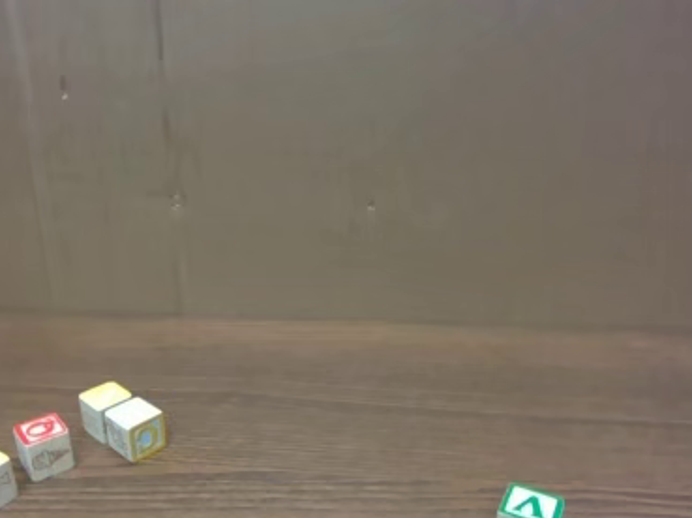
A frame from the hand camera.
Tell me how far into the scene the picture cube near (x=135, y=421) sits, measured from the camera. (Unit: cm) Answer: 41.9 centimetres
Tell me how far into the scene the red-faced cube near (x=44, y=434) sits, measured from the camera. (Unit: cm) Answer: 40.7 centimetres
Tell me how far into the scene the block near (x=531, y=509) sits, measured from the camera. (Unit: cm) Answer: 32.8 centimetres
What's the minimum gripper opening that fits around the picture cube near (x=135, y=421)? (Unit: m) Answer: 0.041 metres
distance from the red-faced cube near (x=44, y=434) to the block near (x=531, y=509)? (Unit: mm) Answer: 304 millimetres
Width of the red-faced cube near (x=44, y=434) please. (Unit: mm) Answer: 32 millimetres
